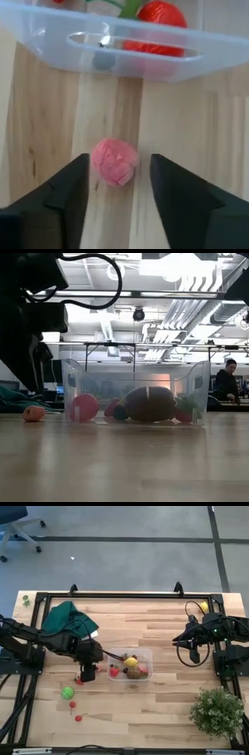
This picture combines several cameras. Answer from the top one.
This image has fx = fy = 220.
**Question:** Is the small pink ball seen at x=115, y=160 left or right of the gripper, and by how much? Roughly is fine. Write numbers in words.
**Answer:** four millimetres to the left

**Question:** How far forward along the approach axis does the small pink ball seen at x=115, y=160 sit relative to the gripper's fingertips? Roughly is fine. Write numbers in words.
**Answer:** nineteen millimetres

